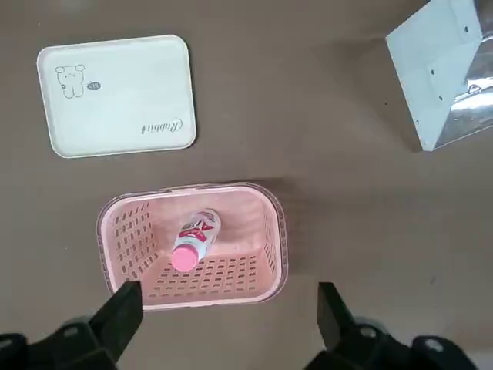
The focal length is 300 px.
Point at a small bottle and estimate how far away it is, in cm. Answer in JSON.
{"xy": [197, 234], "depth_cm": 48.9}
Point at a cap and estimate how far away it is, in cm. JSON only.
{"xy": [186, 254], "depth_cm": 44.3}
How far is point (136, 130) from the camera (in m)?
0.614
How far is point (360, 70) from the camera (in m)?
0.587
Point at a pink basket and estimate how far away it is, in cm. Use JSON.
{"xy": [243, 267], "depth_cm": 58.8}
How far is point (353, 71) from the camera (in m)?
0.587
